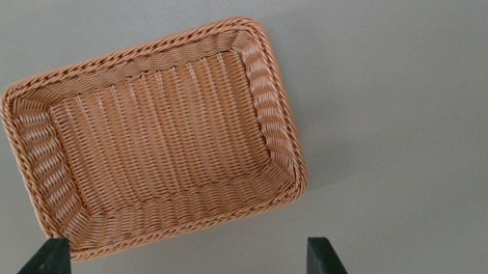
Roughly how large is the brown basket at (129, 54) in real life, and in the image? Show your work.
True size ≈ 34.3 cm
Opposite edges: (24, 180), (287, 102)
Size in the image = √((287 - 24)² + (180 - 102)²) = 274 px
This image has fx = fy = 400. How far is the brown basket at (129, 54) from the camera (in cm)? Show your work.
Distance from the camera = focal length · true size / size in the image = 400 · 34.3 / 274 = 50.1 cm
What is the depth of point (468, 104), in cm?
55.8
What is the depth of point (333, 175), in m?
0.569
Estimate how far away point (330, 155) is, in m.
0.566
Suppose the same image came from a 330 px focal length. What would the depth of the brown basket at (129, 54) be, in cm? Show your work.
Distance from the camera = focal length · true size / size in the image = 330 · 34.3 / 274 = 41.3 cm
